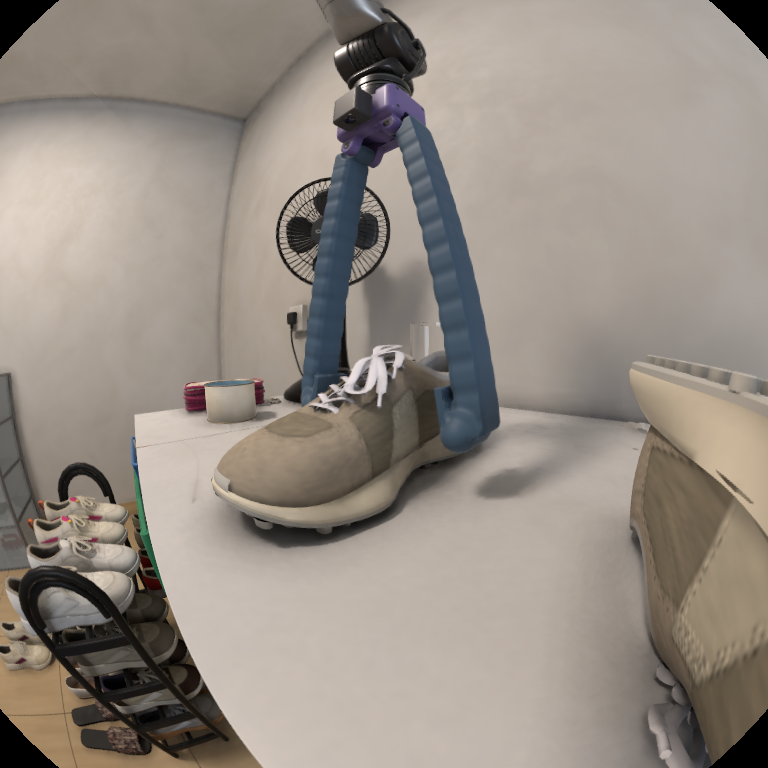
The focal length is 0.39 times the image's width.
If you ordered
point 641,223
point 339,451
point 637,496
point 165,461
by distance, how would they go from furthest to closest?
point 641,223 > point 165,461 > point 339,451 > point 637,496

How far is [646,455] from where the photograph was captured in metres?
0.101

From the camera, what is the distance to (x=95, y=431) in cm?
108.7

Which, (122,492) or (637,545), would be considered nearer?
(637,545)

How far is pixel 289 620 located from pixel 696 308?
58.4 cm

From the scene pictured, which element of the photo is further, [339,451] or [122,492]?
[122,492]

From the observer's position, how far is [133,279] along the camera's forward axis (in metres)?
1.188

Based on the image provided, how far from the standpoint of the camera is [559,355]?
45.2 cm

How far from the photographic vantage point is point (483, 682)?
0.062 metres

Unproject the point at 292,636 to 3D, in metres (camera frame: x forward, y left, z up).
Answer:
(0.084, 0.035, -0.097)

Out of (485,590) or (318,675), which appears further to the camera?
(485,590)

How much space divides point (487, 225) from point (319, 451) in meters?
0.541

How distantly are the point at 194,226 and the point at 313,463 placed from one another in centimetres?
192.4

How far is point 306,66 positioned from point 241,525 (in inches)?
75.25

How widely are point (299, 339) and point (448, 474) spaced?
844mm

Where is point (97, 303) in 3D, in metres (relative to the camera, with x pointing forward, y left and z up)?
(1.050, 1.511, 0.424)

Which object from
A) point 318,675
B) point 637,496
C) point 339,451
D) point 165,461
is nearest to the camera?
point 318,675

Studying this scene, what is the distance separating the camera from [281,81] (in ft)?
3.569

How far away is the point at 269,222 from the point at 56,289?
1249 mm

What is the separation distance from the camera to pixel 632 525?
10.5cm

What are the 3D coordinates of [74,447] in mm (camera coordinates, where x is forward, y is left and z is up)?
(984, 1650, -338)

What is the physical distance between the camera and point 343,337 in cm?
66.7

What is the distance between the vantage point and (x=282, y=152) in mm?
1038
